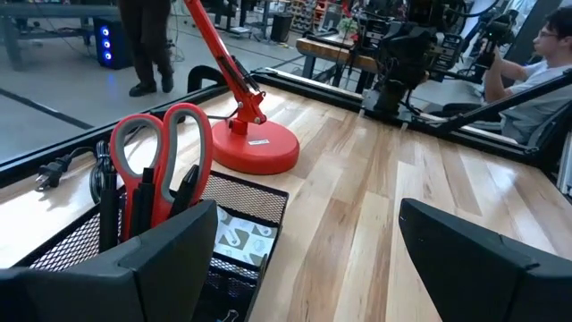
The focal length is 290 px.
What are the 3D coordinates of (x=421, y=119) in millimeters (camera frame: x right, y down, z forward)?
(336, -111, 726)

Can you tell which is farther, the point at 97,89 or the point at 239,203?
the point at 97,89

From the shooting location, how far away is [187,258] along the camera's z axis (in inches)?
3.19

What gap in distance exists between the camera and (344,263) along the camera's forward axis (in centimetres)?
31.4

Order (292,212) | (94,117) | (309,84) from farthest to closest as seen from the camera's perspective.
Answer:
(94,117) → (309,84) → (292,212)

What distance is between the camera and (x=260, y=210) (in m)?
0.33

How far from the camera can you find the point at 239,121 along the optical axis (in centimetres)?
45.5

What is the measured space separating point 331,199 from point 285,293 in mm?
170

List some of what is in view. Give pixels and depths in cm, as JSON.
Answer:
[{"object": "small white-grey patterned packet", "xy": [239, 241], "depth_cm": 29.2}]

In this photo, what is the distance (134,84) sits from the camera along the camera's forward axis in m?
2.90

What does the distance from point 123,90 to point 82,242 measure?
9.885ft

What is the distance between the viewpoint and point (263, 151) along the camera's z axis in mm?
436

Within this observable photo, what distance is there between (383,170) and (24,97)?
2.89 meters

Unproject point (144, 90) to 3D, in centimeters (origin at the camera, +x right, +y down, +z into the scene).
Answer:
(-136.2, -68.9, 273.0)

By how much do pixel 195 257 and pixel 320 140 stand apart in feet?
1.62

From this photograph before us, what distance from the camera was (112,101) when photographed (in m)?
2.50

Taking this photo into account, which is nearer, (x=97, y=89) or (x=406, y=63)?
(x=406, y=63)

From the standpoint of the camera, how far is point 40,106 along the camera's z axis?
2184mm
